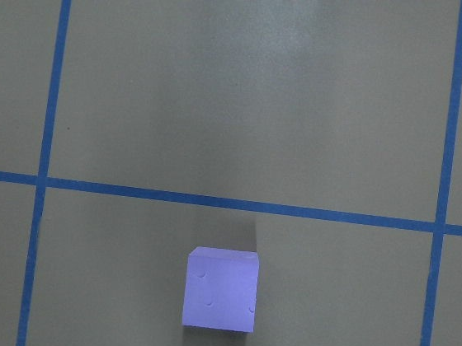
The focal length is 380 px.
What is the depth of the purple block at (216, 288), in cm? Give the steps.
Actual size ~ 6.0 cm
Edge pixels: (185, 285), (255, 292)
Apparent size = sqrt((255 - 185)**2 + (292 - 285)**2) = 70 px
Depth = focal length * actual size / apparent size = 380 * 6.0 / 70 = 32.6 cm
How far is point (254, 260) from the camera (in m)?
0.331
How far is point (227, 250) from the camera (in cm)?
37.3
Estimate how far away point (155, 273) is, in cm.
38.5
